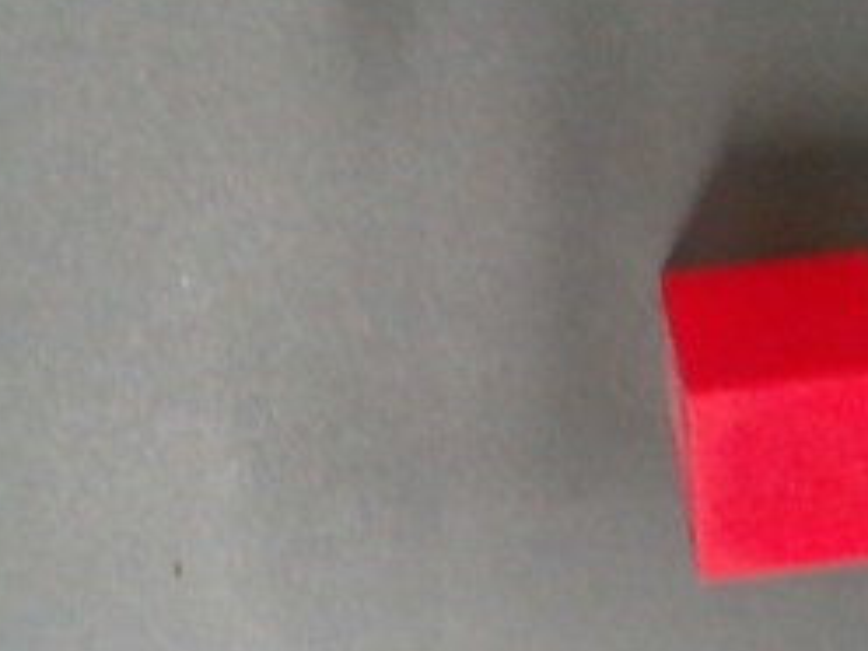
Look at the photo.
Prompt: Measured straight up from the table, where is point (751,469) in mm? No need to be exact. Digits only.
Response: 37

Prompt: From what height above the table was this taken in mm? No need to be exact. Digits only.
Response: 189

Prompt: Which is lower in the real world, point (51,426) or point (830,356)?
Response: point (51,426)

